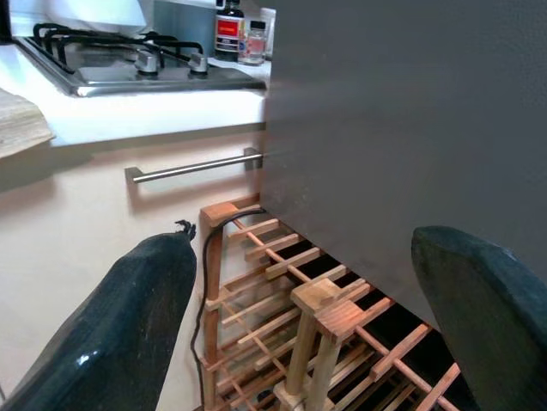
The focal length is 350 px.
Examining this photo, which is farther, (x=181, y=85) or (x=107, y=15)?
(x=107, y=15)

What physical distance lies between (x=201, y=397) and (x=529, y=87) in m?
0.793

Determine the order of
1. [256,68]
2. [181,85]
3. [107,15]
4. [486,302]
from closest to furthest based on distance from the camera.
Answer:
1. [486,302]
2. [181,85]
3. [107,15]
4. [256,68]

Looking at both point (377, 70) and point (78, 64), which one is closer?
point (377, 70)

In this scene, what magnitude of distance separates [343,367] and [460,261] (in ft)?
1.459

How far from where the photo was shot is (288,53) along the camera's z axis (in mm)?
437

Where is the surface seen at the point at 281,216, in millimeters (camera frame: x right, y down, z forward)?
(12, 17, 531)

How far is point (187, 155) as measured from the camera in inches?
19.02

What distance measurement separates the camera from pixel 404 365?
32.7 centimetres

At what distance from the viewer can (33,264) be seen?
41.7 cm

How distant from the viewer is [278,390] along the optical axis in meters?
0.483

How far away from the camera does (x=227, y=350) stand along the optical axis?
732 millimetres

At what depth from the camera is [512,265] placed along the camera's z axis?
70 millimetres

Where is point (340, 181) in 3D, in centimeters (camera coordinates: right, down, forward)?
(8.1, -2.8, 42.4)

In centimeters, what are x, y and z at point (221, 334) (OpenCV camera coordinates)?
(-10.4, 25.7, 70.1)

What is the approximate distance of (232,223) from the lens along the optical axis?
553 millimetres

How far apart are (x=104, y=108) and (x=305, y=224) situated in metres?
0.288

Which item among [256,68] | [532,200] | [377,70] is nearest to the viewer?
[532,200]

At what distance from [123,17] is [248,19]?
28.4cm

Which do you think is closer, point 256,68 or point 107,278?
point 107,278

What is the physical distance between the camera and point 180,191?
0.502 metres

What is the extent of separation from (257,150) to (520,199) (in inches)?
14.10

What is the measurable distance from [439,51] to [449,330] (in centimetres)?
28.8
